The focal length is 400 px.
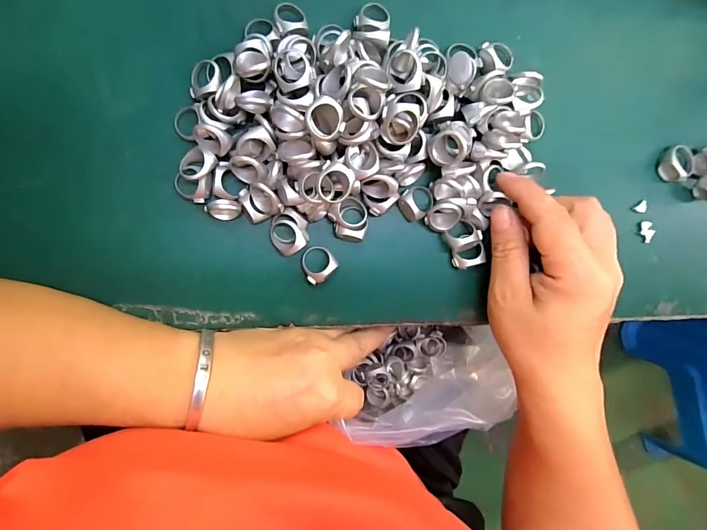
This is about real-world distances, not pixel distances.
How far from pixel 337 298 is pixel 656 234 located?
23.0 cm

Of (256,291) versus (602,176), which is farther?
(602,176)

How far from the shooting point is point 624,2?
0.292 m

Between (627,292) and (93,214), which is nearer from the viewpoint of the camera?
(93,214)

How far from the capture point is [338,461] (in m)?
0.242

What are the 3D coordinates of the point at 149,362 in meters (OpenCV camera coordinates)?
(-0.106, 0.051, 0.201)

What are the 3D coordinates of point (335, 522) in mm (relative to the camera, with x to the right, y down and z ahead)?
(-10, 127, 199)

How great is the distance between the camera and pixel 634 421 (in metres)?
1.127

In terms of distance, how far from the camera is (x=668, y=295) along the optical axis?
1.016 ft

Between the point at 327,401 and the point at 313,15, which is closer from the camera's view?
the point at 327,401

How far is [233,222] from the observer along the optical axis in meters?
0.249

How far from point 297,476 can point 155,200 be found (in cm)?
18.0

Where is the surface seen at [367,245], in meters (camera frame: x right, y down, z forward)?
(0.008, -0.013, 0.268)

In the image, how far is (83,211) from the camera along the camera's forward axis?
0.232 meters

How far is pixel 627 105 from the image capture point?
299mm

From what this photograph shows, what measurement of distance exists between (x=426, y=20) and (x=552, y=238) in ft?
0.525

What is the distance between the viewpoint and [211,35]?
0.240 meters

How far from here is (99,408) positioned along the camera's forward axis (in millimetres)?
190

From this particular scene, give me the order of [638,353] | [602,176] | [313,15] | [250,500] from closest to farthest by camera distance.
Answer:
[250,500]
[313,15]
[602,176]
[638,353]

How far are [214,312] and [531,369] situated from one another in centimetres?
19.5

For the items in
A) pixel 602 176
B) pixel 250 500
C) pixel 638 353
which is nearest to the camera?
pixel 250 500

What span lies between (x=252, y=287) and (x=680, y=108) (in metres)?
0.322

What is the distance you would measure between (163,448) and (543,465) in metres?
0.223
